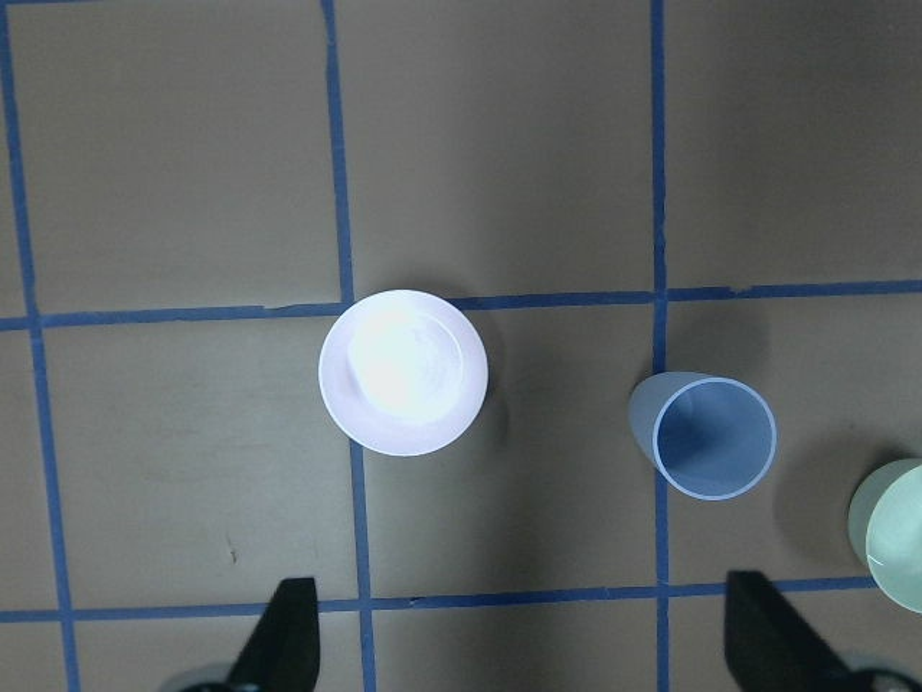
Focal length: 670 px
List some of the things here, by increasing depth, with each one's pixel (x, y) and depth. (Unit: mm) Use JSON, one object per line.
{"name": "blue cup", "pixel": [709, 437], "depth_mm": 494}
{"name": "white plate", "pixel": [402, 372], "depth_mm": 518}
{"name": "light green cup", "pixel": [885, 512], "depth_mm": 534}

